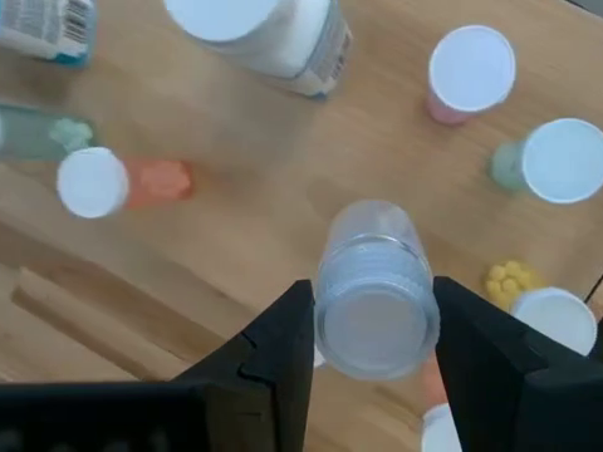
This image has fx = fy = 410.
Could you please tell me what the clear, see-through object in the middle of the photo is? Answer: It is a clear container with a round lid.
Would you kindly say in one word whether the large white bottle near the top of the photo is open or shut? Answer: Shut
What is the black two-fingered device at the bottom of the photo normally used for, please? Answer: It is normally used for gripping and picking up objects.
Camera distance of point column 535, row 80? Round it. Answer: About 7 in.
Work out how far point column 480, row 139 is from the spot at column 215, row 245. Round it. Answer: Estimated: 6 in.
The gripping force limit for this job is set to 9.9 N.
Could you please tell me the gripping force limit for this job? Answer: The gripping force limit for this job is 9.9 N.
